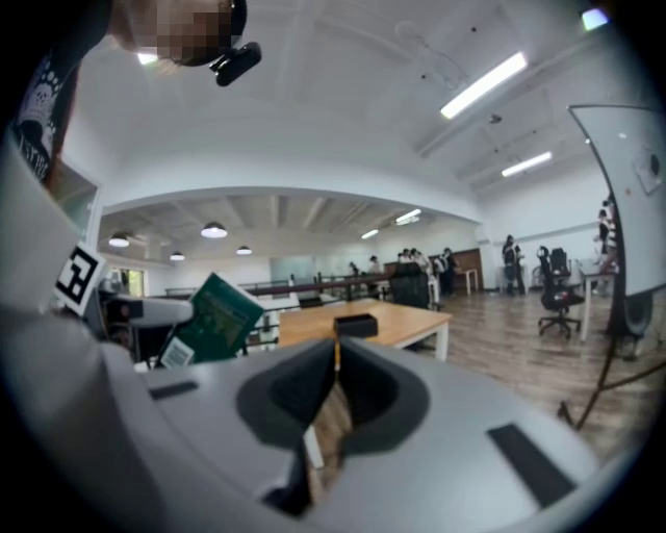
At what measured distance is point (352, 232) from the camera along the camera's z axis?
6384 mm

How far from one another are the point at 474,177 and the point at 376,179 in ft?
11.115

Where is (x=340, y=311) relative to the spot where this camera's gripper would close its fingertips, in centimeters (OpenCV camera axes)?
(3.6, 37.8, 120.2)

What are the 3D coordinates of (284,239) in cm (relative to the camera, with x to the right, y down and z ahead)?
(-216.2, -89.3, 618.3)

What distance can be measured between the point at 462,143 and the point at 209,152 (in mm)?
4550

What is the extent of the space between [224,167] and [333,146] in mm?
1564

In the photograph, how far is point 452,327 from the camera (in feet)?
7.263

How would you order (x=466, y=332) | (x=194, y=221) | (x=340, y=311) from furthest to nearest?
(x=194, y=221) > (x=466, y=332) > (x=340, y=311)

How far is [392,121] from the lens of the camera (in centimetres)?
216.9

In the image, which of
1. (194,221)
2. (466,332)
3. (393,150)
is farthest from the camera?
(194,221)

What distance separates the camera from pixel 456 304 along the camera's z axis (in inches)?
134.29

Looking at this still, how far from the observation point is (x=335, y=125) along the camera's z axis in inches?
84.29

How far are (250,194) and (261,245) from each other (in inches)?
179.02

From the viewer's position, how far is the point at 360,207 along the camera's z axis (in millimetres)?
5452

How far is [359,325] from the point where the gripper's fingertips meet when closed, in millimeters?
677

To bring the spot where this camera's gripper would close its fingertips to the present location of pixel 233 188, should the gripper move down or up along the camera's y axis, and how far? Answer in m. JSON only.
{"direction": "up", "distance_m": 0.921}

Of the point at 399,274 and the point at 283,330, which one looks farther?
the point at 399,274

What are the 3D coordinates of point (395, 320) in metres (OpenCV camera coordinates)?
(0.379, 0.379, 0.947)

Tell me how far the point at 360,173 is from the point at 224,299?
8.149 ft

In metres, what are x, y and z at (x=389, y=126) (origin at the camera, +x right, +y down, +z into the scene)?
(0.967, -2.510, 2.291)

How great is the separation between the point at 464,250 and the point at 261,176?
6.021m

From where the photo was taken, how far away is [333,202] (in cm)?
535.5

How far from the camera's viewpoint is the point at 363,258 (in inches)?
246.94

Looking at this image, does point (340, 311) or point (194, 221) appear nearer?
point (340, 311)

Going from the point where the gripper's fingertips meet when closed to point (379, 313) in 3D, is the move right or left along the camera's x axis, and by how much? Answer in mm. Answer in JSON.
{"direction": "right", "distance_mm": 324}

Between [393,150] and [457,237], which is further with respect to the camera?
[457,237]

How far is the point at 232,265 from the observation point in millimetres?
5435
